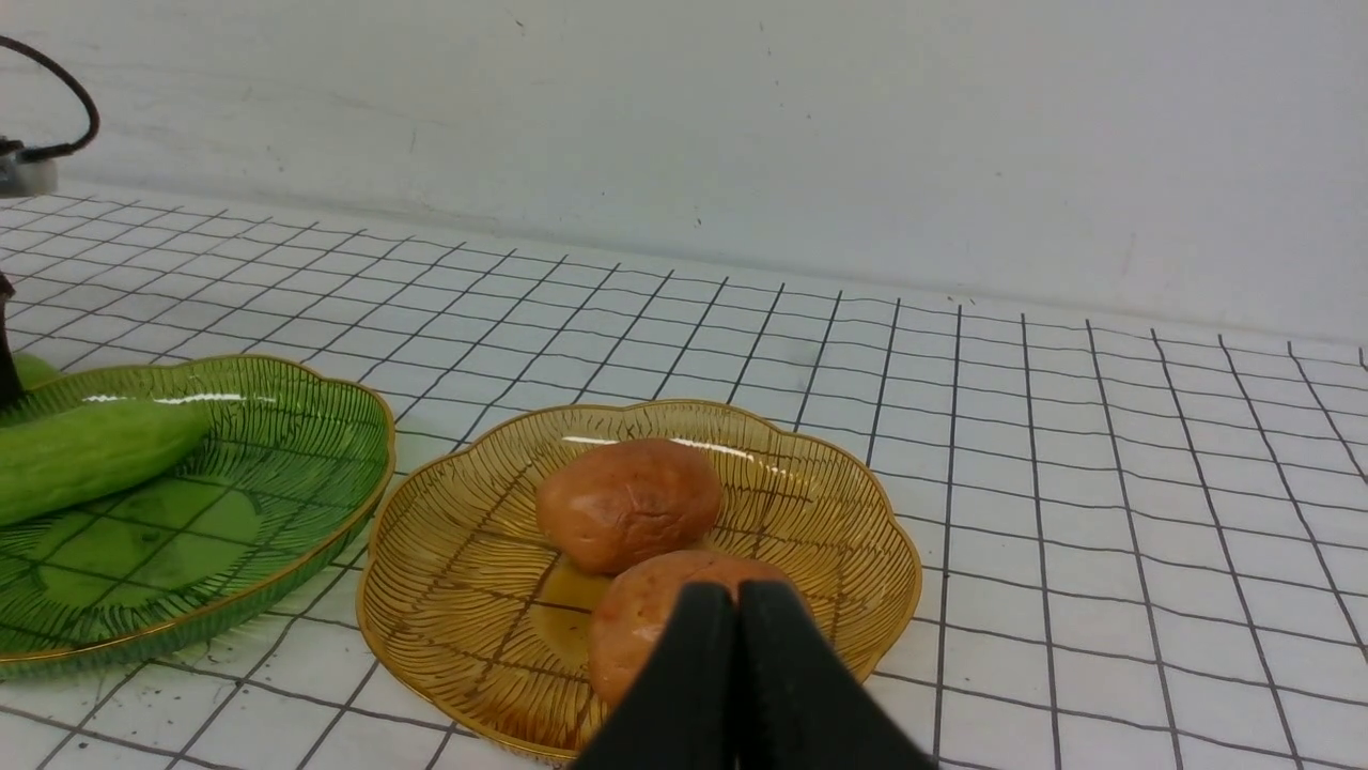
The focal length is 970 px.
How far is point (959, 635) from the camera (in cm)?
46.1
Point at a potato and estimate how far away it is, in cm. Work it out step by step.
Location: (628, 504)
Opposite edges: (544, 534), (714, 469)
Span in pixels = sqrt((714 - 544)^2 + (534 - 469)^2) = 182 px
Physical span: about 9.1 cm
Distance = focal length * physical span / span in pixels = 970 * 9.1 / 182 = 48.5 cm
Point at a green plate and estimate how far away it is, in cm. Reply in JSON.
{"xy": [140, 570], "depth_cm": 48.6}
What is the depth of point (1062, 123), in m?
0.723
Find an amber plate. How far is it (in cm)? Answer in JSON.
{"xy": [472, 597], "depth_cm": 47.2}
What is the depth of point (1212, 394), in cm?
67.0
